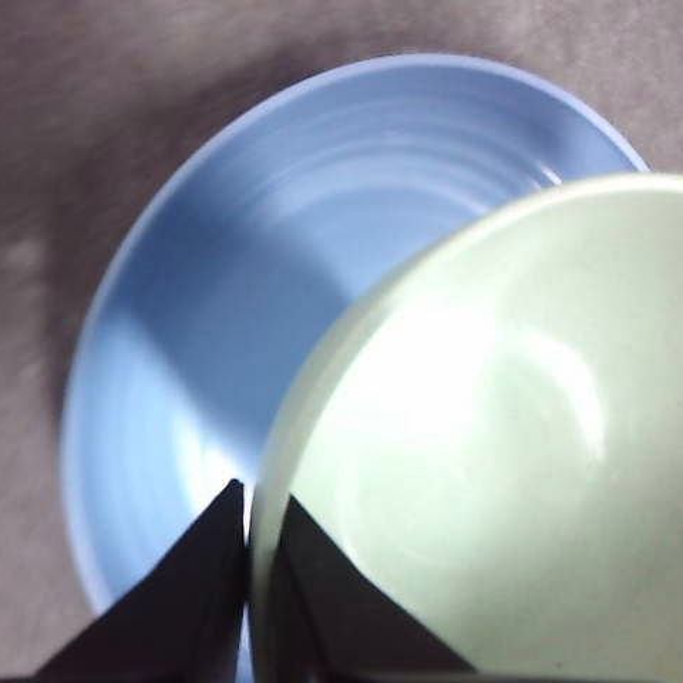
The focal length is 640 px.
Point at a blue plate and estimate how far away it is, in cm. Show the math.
Position in the image: (369, 160)
Edge pixels: (63, 451), (526, 73)
Span in the image = √((526 - 63)² + (451 - 73)²) = 598 px
Actual span ≈ 15.8 cm
Depth = focal length · actual span / span in the image = 640 · 15.8 / 598 = 16.9 cm
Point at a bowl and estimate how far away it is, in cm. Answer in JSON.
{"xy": [487, 433], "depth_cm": 16.1}
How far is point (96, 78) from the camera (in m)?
0.17
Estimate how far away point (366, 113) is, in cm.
17.7
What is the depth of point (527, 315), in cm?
15.1
